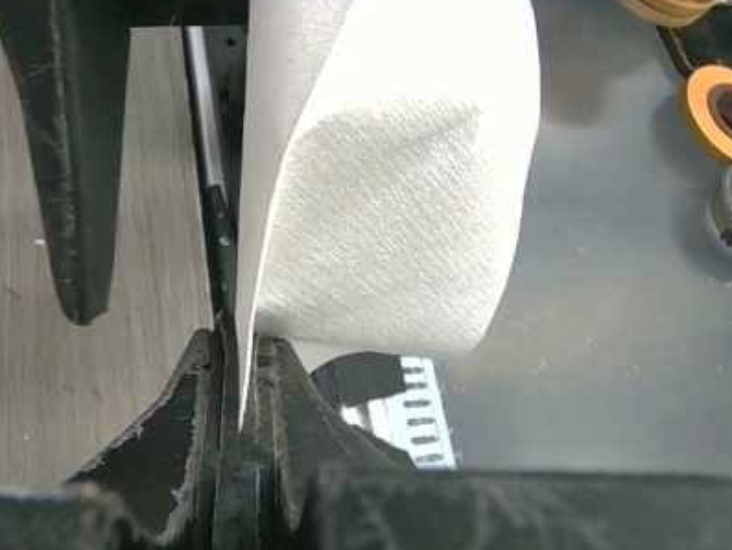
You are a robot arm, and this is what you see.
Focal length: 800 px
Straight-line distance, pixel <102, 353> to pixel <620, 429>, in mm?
339 mm
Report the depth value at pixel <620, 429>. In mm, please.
553 mm
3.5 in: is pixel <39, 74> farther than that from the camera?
yes
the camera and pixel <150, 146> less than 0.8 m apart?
yes
